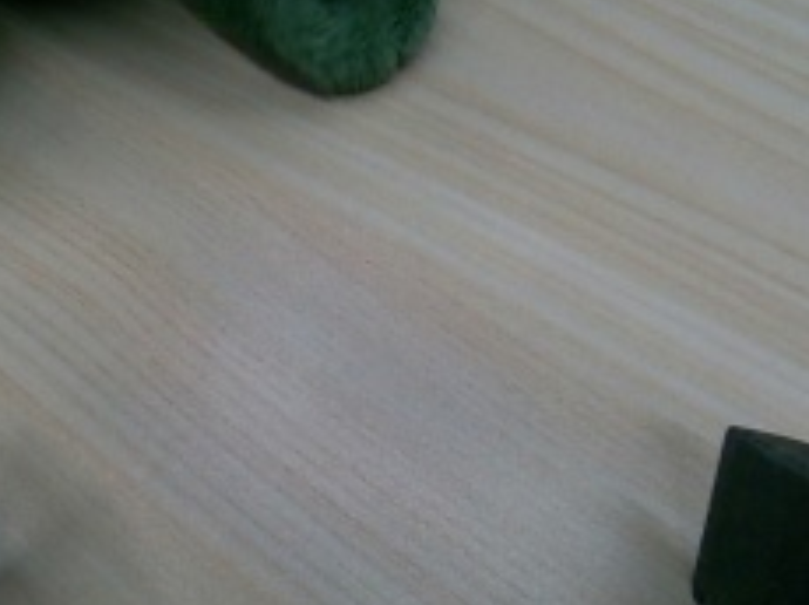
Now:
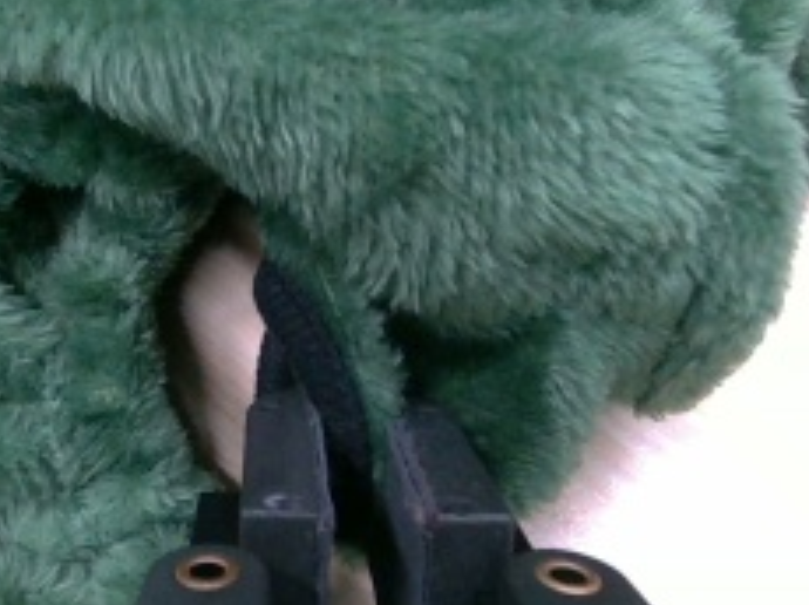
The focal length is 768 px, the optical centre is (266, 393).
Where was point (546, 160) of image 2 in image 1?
out of view
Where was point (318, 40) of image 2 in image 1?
out of view
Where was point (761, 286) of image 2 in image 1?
out of view
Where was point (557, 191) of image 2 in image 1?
out of view
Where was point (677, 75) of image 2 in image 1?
out of view
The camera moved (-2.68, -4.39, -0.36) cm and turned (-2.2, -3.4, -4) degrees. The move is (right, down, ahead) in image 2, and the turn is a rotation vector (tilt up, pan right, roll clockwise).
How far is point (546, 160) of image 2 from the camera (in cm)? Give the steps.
Same point in image 1: out of view, so can't triangulate
Depth ≈ 7.0 cm
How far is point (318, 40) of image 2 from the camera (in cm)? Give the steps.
Same point in image 1: out of view, so can't triangulate
Depth ≈ 7.0 cm
